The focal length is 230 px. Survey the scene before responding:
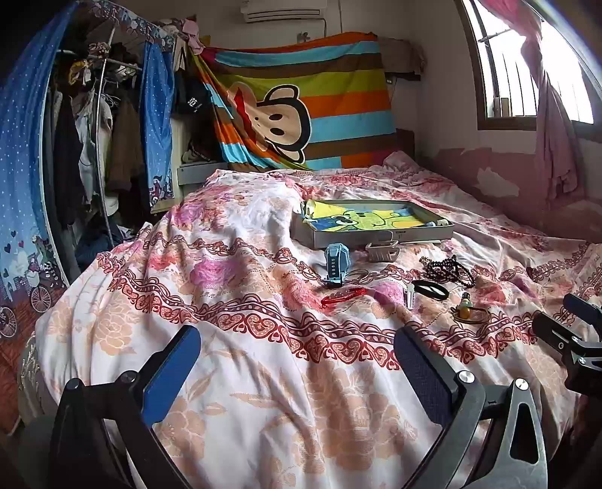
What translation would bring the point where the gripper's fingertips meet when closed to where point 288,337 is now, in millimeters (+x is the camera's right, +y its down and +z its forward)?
(-8, 36, 77)

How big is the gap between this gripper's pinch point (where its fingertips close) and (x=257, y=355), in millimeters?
68

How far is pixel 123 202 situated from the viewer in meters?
1.011

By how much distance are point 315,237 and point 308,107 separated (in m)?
1.588

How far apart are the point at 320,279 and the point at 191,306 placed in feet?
0.679

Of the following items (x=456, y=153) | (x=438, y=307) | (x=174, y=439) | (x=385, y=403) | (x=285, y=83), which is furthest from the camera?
(x=285, y=83)

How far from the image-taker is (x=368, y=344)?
0.203 m

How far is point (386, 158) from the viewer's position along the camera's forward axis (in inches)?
62.64

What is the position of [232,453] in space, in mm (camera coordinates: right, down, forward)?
(-42, 125, 108)

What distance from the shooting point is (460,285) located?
1.041 feet

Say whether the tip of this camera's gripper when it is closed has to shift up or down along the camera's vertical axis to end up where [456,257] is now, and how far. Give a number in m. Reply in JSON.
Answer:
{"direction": "up", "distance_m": 0.045}

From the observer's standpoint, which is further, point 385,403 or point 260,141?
point 260,141

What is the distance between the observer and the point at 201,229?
0.512m

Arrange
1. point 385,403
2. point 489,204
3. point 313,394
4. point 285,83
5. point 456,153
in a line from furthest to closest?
point 285,83 → point 456,153 → point 489,204 → point 313,394 → point 385,403

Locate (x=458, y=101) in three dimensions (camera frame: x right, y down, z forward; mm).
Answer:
(1121, -1120, 1019)

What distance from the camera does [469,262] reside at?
14.49 inches

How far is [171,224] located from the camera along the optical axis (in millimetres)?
513

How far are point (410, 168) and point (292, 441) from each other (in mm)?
1772

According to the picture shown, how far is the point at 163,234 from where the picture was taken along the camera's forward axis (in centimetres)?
46.7

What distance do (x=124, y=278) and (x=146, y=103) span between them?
3.879 feet

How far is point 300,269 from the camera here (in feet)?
1.214

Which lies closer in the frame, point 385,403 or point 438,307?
point 385,403

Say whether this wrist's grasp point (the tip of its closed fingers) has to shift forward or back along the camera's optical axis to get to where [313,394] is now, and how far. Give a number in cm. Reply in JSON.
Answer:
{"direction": "forward", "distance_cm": 3.3}

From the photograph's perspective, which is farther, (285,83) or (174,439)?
(285,83)

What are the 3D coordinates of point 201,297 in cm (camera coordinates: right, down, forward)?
(-12.4, 4.6, 27.9)

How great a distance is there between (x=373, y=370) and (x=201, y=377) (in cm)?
13.6

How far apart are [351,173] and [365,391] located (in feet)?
5.183
